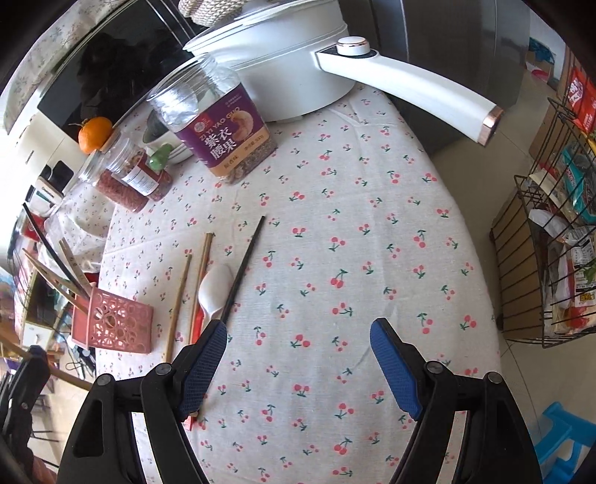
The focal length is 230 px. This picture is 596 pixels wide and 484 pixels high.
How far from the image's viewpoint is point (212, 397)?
0.199 m

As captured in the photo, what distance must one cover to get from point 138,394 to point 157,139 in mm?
368

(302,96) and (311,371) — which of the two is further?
(302,96)

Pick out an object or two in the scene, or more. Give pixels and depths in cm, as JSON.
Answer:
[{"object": "cherry-print cloth", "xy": [372, 231], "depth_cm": 21.0}, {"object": "white spoon", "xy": [215, 288], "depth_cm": 22.0}, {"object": "black chopstick", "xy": [241, 271], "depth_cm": 23.7}]

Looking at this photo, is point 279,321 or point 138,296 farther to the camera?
point 138,296

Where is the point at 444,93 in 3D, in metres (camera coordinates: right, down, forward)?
(0.117, -0.135, 0.119)

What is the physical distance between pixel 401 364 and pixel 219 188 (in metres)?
0.300

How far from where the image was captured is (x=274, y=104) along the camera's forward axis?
0.256 metres

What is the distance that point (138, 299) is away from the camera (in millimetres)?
281

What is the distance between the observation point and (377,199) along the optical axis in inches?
8.63

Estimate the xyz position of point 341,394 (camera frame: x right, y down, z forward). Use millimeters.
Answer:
(36, 112, 169)

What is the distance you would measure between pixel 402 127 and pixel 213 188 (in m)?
0.271

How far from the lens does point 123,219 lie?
1.190 ft

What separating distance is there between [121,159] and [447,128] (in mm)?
735

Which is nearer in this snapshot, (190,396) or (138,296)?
(190,396)

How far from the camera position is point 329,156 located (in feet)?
0.837

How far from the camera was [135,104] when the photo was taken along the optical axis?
13.12 inches

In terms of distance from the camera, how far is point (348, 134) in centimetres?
25.8
